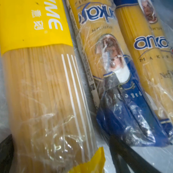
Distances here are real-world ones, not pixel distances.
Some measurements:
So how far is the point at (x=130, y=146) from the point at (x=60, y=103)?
0.077 m
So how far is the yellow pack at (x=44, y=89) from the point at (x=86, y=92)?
0.065 m
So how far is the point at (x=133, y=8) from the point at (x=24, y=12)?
0.153 m
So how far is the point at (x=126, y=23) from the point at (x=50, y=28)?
0.121 m
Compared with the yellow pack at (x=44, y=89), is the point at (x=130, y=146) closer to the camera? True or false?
False
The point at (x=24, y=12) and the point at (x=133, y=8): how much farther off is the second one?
0.080 m
